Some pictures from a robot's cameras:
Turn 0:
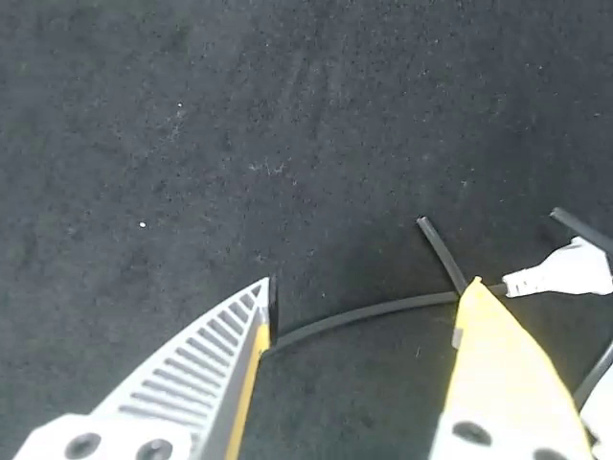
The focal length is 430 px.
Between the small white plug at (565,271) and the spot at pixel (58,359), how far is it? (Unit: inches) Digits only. 8.1
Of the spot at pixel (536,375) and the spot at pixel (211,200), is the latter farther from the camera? yes
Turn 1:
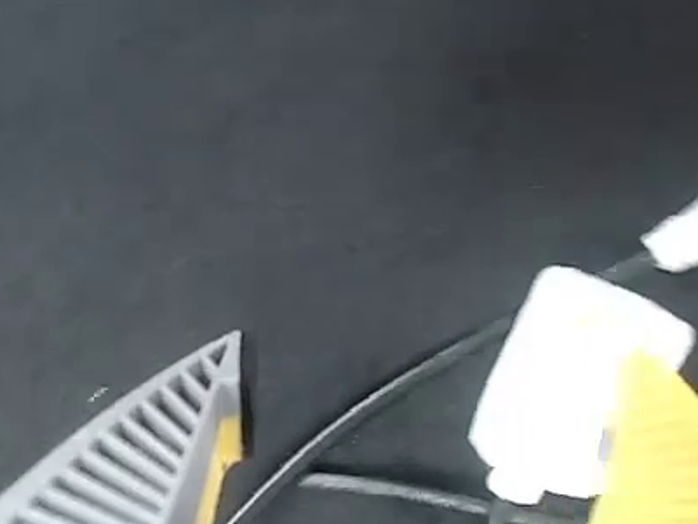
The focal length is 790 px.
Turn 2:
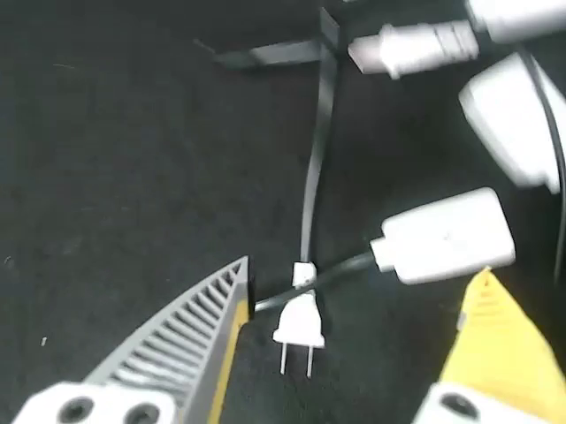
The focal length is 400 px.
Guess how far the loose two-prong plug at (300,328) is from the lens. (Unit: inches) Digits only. 7.8
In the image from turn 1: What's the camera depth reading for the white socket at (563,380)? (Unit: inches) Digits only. 7.4
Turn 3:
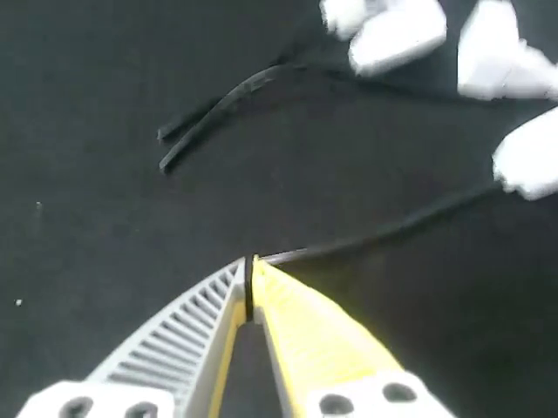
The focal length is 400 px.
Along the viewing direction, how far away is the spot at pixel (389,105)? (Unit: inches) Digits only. 9.0
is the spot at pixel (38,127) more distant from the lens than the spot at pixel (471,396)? yes
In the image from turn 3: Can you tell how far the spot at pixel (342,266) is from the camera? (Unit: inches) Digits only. 7.3
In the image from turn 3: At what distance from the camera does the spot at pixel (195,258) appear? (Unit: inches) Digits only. 7.4
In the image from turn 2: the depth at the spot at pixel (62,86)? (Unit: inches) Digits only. 9.5
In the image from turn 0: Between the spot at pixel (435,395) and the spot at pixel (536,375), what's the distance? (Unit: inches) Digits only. 4.1
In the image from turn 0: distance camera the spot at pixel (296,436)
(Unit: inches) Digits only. 7.1
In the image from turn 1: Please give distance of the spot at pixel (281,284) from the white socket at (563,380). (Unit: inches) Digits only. 2.7
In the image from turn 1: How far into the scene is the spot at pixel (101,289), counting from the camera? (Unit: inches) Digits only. 7.8
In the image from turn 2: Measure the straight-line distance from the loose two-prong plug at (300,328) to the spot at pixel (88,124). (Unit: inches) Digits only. 6.6
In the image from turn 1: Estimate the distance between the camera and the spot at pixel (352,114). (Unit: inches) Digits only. 7.3
